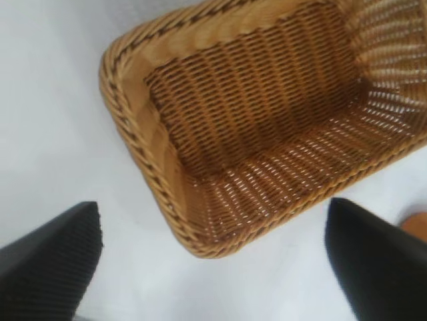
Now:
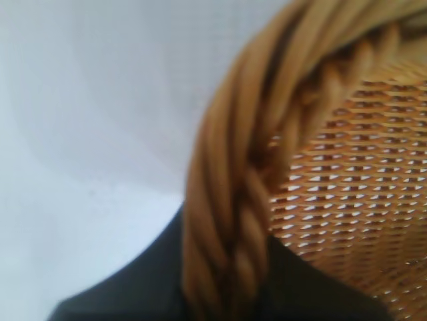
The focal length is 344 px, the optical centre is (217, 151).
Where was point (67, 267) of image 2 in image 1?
[104, 155]
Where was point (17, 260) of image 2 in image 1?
[72, 147]
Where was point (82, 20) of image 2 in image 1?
out of view
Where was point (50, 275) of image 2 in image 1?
[93, 161]
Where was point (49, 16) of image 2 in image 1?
out of view
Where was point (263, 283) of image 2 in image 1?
on the gripper
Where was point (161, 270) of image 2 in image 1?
on the gripper
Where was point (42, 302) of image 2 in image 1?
[88, 181]
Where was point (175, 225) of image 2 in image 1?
on the gripper
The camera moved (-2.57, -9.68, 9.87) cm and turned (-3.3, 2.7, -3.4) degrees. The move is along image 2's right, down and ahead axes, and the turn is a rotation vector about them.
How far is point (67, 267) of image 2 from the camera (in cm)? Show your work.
Same point in image 1: (104, 155)
Lens distortion: small
Without the rotation = (104, 155) rotated by (3.3, -2.7, 3.4) degrees = (86, 128)
Parallax in y = 128 - 267 = -139 px
Pixels from centre = 128 - 151 = -23 px
Depth = (focal length * move down - pixels from centre * move ahead) / parallax = (344 * (-9.68) - (-23) * 9.87) / (-139) = (-3329.92 - (-227.01)) / (-139) = -3102.91 / (-139) = 22.3 cm
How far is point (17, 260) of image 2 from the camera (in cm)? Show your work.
Same point in image 1: (72, 147)
Lens distortion: small
Without the rotation = (72, 147) rotated by (3.3, -2.7, 3.4) degrees = (53, 118)
Parallax in y = 118 - 260 = -142 px
Pixels from centre = 118 - 151 = -33 px
Depth = (focal length * move down - pixels from centre * move ahead) / parallax = (344 * (-9.68) - (-33) * 9.87) / (-142) = (-3329.92 - (-325.71)) / (-142) = -3004.21 / (-142) = 21.2 cm
